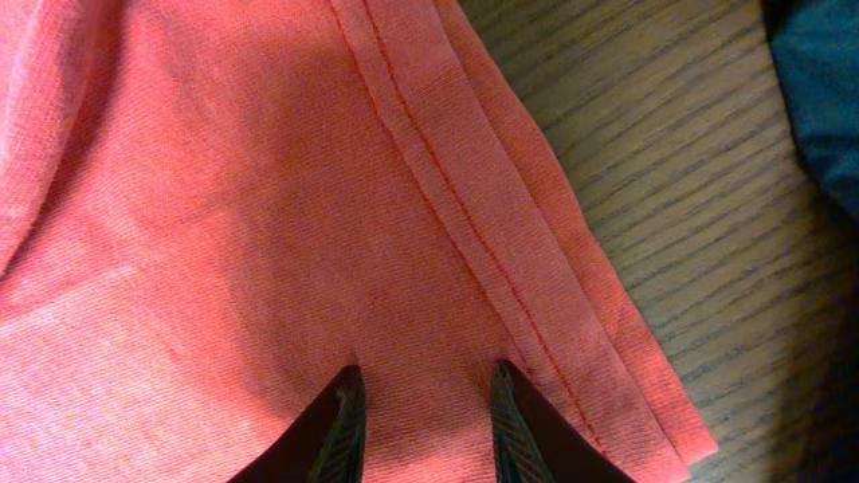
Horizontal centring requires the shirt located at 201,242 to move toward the right.
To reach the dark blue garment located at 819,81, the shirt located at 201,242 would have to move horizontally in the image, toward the right.
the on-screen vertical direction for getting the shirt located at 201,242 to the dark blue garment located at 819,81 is up
